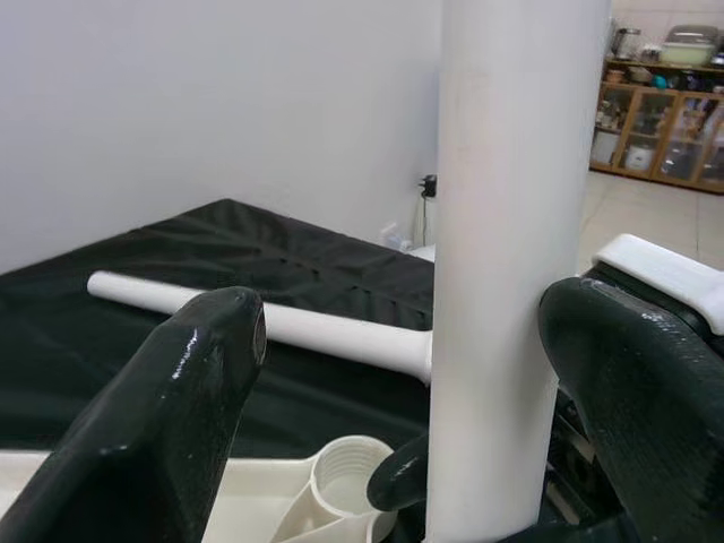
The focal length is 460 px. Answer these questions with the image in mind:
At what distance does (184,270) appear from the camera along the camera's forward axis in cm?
54.2

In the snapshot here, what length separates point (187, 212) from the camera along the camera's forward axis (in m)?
0.654

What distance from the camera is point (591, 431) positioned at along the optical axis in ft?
0.265

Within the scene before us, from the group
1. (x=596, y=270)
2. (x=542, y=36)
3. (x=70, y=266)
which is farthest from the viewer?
(x=70, y=266)

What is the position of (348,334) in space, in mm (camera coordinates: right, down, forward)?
(-14, 52, 373)

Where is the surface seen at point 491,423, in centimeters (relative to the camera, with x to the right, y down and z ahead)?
(2.8, 3.4, 10.3)

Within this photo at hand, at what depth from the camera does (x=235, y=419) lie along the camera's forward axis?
0.079 metres

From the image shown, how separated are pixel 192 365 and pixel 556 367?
0.215ft

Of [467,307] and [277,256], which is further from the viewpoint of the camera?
[277,256]

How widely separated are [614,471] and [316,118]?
0.793 metres

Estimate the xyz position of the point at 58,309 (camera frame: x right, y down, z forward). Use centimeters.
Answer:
(-31.0, 3.9, 46.1)

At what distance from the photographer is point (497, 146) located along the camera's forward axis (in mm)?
86

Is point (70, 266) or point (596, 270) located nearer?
point (596, 270)

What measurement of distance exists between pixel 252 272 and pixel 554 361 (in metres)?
0.488

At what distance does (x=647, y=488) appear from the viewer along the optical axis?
6.7 centimetres

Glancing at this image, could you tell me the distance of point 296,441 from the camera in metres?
0.330

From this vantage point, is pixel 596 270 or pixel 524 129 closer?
pixel 524 129

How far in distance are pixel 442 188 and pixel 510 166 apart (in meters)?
0.017

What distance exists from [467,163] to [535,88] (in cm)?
1.8

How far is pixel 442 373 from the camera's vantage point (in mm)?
107

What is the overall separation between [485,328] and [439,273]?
0.056 ft

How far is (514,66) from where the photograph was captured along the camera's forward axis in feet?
0.269

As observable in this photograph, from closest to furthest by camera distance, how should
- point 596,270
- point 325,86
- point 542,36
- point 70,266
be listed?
point 542,36 → point 596,270 → point 70,266 → point 325,86
